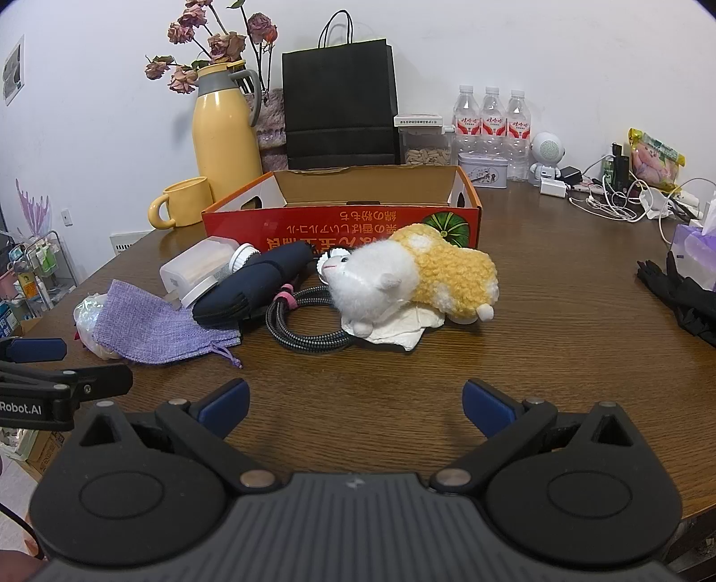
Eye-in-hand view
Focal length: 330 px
The spot at x=504, y=417 is how far from the camera?
Approximately 97 mm.

Camera distance of the spot at x=203, y=326?
It's roughly 282 mm from the lens.

At what distance from the camera does the spot at x=125, y=238 appear?
That's 1131 mm.

Which of the spot at x=321, y=468 or the spot at x=109, y=213 is the shorter distance from the camera?
The spot at x=321, y=468, it seems.

